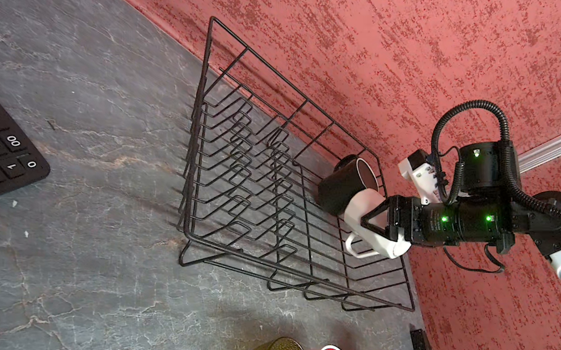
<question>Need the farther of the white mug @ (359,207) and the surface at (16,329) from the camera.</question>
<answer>the white mug @ (359,207)</answer>
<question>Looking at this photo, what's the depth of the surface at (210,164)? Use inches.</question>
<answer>19.7 inches</answer>
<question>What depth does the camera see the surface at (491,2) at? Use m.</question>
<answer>0.545 metres</answer>
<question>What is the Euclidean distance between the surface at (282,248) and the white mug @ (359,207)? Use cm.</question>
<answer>15.3 centimetres</answer>
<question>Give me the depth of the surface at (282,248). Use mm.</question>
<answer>531 millimetres</answer>
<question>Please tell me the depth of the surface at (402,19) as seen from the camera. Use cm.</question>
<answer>57.1 centimetres</answer>
